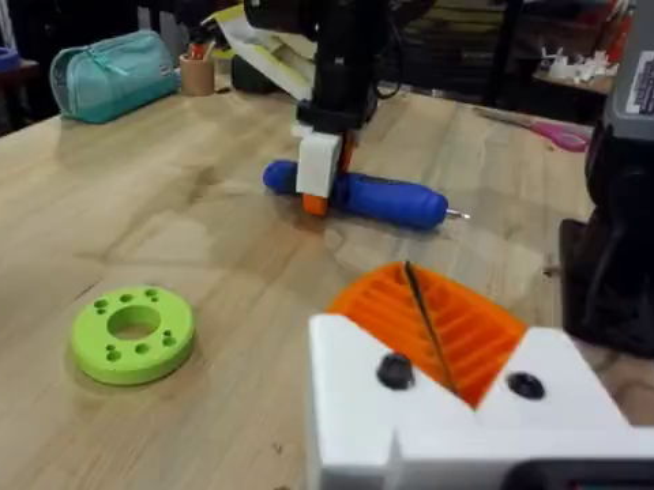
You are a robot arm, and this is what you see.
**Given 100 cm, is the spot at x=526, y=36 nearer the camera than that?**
Nope

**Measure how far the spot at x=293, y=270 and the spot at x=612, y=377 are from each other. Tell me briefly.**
Roughly 26.7 cm in a straight line.

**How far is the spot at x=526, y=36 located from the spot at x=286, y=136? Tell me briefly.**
Somewhere around 134.9 cm.

